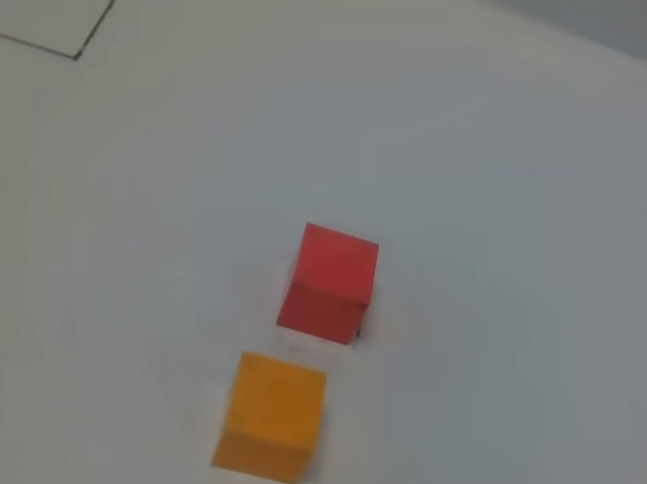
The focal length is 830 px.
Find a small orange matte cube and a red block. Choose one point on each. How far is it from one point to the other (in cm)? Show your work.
Small orange matte cube: at (276, 404), depth ≈ 35.6 cm
Red block: at (328, 300), depth ≈ 40.5 cm
Offset in the image plane ≈ 5.2 cm
Depth offset = 40.5 - 35.6 = 4.9 cm
Total distance = √(offset in the image plane² + depth offset²) = √(5.2² + 4.9²) = 7.1 cm
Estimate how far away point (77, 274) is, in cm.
41.6
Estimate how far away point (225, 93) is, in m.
0.524
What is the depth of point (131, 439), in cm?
37.2
